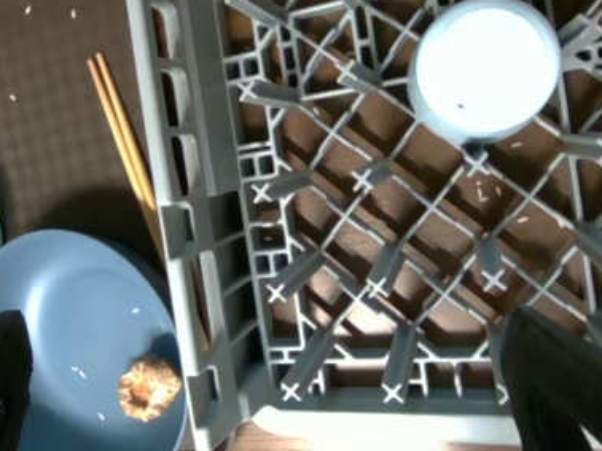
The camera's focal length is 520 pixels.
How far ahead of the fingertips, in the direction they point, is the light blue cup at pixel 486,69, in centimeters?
Roughly 13.9 centimeters.
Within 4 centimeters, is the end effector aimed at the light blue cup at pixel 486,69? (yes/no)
no
